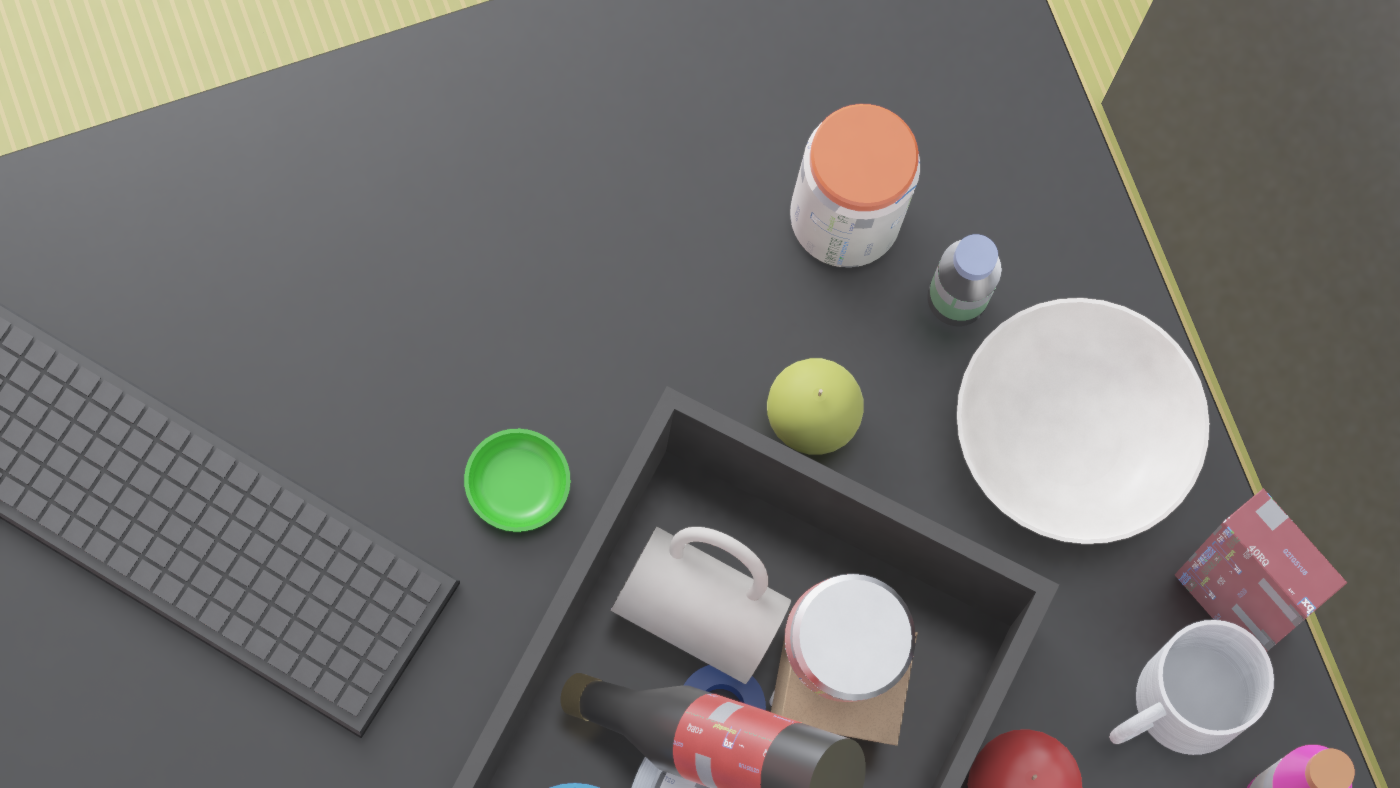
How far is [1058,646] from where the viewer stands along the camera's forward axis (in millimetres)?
2375

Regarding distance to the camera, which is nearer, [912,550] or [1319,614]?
[912,550]

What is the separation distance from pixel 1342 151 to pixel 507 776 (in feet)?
3.030

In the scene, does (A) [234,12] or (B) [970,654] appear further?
(A) [234,12]

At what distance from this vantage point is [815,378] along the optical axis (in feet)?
7.717

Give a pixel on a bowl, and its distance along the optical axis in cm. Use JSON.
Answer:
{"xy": [517, 480], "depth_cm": 237.9}

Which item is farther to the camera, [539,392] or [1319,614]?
[1319,614]

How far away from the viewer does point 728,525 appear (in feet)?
7.811

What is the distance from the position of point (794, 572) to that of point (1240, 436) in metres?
1.024

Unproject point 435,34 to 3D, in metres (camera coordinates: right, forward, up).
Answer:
(-0.196, 2.470, 0.267)

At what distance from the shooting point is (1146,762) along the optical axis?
2.356 metres

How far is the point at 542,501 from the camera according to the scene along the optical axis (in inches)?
93.55

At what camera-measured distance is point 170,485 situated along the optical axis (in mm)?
2350

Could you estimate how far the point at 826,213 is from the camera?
2.340 metres

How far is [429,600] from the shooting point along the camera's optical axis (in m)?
2.339

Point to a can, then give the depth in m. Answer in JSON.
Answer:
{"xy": [850, 638], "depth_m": 2.240}

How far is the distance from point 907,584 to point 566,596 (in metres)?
0.274

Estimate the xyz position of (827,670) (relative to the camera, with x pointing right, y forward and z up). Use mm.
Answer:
(86, 2234, -186)

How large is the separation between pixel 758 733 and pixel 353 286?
0.481 meters
